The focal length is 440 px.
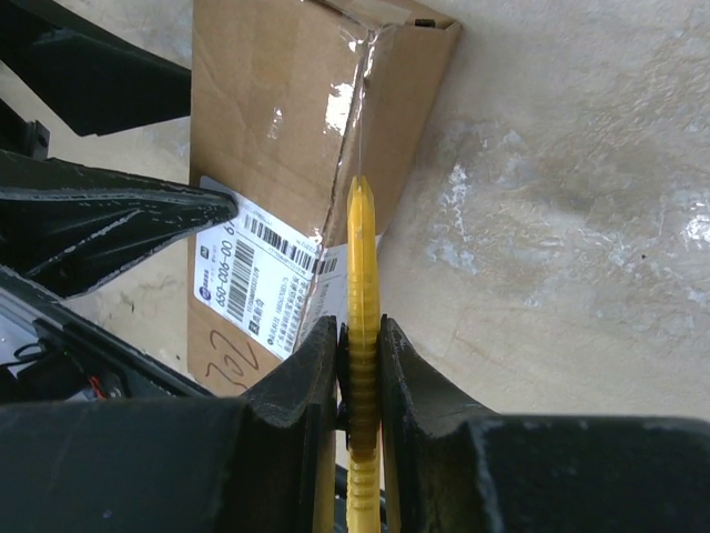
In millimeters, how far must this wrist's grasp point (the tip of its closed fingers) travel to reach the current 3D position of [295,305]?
55

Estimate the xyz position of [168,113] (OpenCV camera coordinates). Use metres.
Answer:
(-0.097, -0.079, 0.214)

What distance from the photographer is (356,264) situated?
0.12 meters

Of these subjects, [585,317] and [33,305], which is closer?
[585,317]

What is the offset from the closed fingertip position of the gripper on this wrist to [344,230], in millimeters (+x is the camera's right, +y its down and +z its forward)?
(-6, -35, 23)

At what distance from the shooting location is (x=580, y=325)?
8.03 inches

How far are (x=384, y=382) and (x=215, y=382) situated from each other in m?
0.20

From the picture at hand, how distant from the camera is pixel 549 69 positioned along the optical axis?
165 millimetres

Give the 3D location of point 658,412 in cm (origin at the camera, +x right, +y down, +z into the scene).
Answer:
(2.3, 1.1, 3.4)

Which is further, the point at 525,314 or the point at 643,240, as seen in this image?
the point at 525,314

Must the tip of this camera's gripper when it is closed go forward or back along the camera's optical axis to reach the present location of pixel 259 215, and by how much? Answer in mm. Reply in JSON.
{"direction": "forward", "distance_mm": 35}

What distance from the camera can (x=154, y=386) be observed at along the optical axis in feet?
1.63

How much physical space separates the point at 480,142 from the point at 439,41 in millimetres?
53

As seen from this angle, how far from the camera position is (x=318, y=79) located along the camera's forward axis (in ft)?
0.45

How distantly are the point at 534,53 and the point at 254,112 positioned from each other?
0.11 m

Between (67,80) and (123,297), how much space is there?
11.86 inches

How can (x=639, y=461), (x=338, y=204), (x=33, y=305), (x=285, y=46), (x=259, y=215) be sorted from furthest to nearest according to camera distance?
(x=33, y=305)
(x=259, y=215)
(x=338, y=204)
(x=285, y=46)
(x=639, y=461)

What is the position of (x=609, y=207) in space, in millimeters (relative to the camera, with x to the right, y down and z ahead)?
(100, -27, 175)

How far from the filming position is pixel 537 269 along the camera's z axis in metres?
0.20

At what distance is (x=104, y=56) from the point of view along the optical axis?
7.20 inches

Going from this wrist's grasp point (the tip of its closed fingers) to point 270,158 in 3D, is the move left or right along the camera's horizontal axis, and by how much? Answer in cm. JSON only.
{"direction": "left", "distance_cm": 3.4}

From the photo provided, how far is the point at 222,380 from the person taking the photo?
0.852ft

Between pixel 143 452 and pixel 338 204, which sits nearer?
pixel 143 452

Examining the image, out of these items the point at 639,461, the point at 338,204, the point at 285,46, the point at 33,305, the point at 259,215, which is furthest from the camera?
the point at 33,305

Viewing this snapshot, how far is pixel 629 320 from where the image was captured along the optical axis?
0.19 metres

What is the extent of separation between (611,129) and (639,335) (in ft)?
0.30

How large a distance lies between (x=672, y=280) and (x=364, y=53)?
0.492 feet
